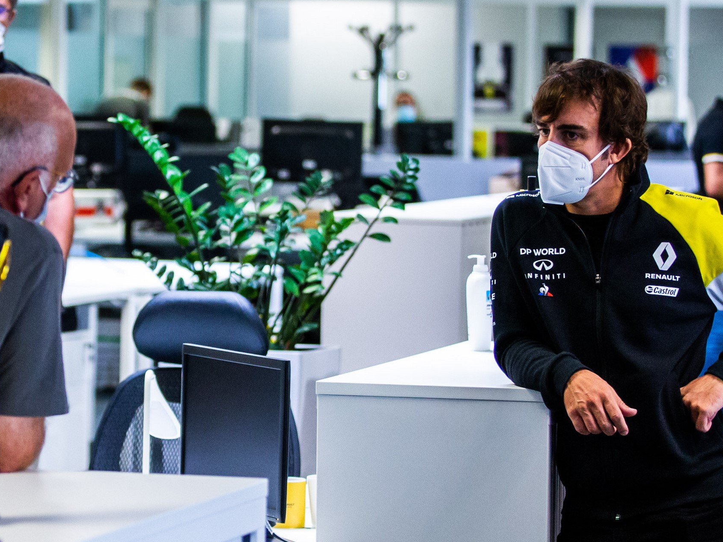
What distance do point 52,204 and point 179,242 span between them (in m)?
0.41

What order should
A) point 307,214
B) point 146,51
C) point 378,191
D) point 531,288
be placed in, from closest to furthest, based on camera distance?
point 531,288
point 378,191
point 307,214
point 146,51

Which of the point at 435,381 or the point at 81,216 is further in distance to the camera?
the point at 81,216

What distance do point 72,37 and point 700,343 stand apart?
14.7 metres

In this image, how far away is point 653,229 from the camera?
3.20m

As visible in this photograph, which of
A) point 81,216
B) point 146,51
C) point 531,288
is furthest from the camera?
point 146,51

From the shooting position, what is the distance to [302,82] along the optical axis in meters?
20.5

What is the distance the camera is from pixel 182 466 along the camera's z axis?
133 inches

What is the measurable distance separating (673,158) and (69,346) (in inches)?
263

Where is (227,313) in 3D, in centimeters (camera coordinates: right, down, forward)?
(-25, 8, 360)

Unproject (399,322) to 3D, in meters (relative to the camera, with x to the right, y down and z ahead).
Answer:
(0.09, 0.13, 4.95)

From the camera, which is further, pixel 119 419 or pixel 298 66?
pixel 298 66

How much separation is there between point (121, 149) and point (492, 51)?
31.2 ft

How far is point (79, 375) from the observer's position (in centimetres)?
672

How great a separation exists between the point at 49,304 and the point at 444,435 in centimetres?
92

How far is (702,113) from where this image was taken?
2050cm

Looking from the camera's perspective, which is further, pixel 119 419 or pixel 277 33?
pixel 277 33

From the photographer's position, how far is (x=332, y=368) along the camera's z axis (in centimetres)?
456

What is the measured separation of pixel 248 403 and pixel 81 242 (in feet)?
23.8

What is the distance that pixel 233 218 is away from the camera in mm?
4394

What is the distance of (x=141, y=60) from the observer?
60.6 feet

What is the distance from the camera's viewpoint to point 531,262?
327 cm

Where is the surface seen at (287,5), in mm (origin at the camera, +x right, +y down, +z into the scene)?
(-786, -2804, 20351)
